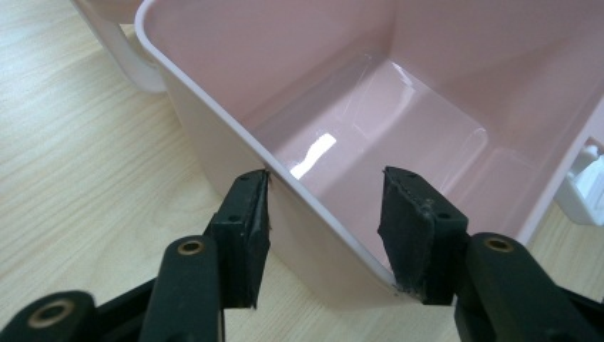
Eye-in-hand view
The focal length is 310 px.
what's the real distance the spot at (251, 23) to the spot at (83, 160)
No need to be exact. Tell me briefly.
About 16 centimetres, straight-line.
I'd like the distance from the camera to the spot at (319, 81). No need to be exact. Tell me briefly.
Estimated at 27 centimetres.
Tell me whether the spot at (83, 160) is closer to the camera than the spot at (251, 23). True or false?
false
